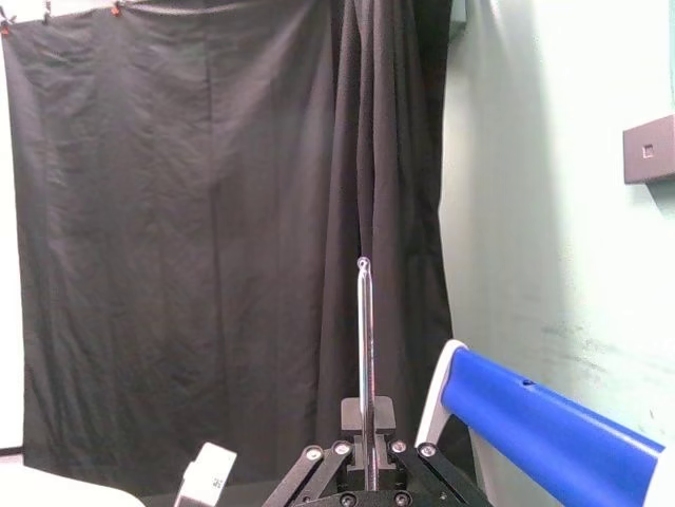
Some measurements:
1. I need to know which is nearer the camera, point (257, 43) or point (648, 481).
point (648, 481)
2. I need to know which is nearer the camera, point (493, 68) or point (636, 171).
point (636, 171)
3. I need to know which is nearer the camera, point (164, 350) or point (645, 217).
point (645, 217)
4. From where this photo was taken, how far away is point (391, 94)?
37 inches
